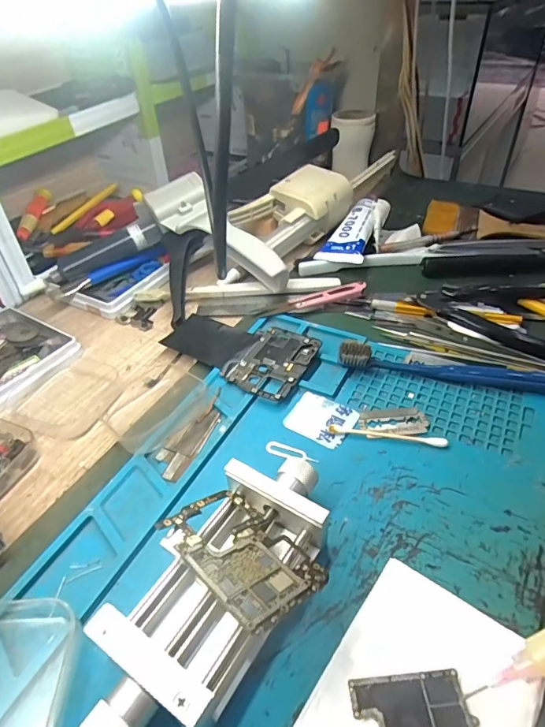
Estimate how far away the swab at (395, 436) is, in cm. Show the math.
Opposite edges: (328, 429), (449, 443)
Real size ≈ 7.4 cm
Apparent size = √((449 - 328)² + (443 - 429)²) = 122 px
Focal length ≈ 450 px
Depth = focal length × real size / apparent size = 450 × 7.4 / 122 = 27.3 cm
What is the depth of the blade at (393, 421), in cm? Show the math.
Opposite edges: (357, 421), (429, 421)
Real size ≈ 4.6 cm
Apparent size = 429 - 357 = 72 px
Depth = focal length × real size / apparent size = 450 × 4.6 / 72 = 28.8 cm
